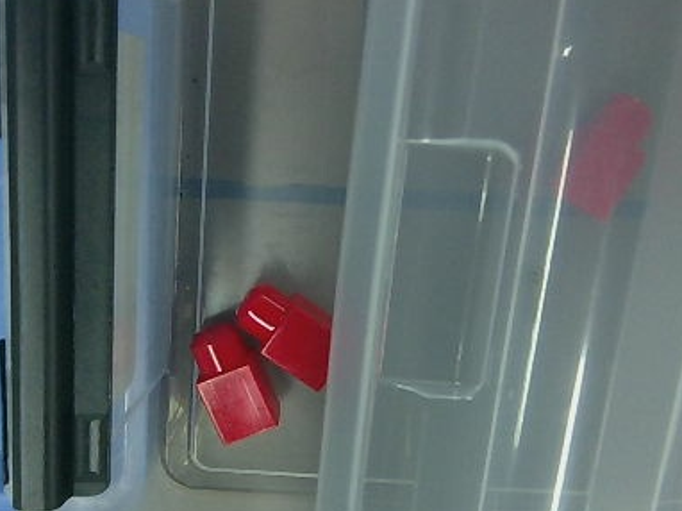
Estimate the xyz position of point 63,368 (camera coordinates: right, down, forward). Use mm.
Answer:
(-92, 38, 269)

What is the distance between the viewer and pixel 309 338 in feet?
1.36

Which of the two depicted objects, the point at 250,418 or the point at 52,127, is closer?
the point at 52,127

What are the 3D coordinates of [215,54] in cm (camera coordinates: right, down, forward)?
(-6.2, -9.9, 41.5)

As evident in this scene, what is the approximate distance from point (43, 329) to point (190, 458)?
211mm

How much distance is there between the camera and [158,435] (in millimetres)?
451

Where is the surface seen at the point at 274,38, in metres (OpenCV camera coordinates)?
(-0.033, -0.106, 0.416)

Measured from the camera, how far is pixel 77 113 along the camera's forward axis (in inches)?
10.23

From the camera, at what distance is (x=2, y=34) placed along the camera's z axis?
25.0 centimetres

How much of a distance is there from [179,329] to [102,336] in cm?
16.4

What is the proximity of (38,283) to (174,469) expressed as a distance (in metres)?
0.23

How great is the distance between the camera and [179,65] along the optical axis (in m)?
0.41

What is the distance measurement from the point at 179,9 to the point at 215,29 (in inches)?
0.75

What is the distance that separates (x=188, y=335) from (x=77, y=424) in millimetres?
163

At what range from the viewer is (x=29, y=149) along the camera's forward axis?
25.2 centimetres

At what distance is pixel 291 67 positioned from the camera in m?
0.42

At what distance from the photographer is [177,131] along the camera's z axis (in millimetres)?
419

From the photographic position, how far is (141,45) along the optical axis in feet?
1.17

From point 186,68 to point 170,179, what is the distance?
5.5 centimetres

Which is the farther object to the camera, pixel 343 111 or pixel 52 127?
pixel 343 111
